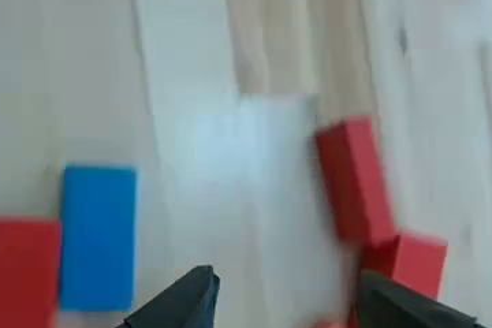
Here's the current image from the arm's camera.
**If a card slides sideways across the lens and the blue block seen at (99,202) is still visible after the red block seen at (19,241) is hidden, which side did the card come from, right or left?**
left

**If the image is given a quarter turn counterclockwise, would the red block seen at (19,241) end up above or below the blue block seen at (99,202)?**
below

